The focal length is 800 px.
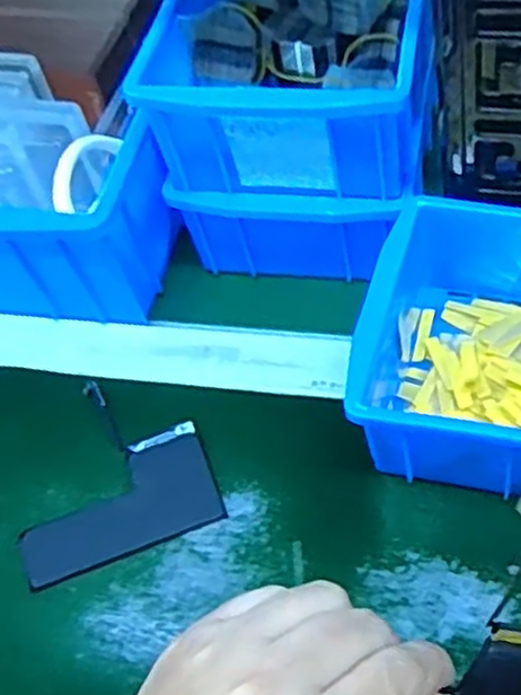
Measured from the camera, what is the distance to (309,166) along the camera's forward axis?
418 millimetres

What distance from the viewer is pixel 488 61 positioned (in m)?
0.34

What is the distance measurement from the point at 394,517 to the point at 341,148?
17.9 centimetres

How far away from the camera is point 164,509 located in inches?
15.76

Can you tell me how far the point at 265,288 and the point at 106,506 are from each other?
0.630ft

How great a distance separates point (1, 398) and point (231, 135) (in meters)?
0.19

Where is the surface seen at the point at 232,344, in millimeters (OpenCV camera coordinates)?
(-13, 1, 461)

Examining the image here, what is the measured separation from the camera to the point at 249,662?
20.4 centimetres

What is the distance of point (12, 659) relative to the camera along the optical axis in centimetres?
36.4

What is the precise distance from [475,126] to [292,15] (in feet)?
0.46

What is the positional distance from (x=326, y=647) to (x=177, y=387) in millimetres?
246

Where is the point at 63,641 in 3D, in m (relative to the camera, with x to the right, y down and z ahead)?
(-0.089, 0.135, 0.365)

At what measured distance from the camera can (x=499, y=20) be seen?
0.32m

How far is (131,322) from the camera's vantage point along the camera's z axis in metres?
0.48

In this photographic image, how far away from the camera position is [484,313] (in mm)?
423

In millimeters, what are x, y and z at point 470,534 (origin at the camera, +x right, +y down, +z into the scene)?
(99, 88, 358)

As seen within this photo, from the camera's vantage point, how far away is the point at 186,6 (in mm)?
469
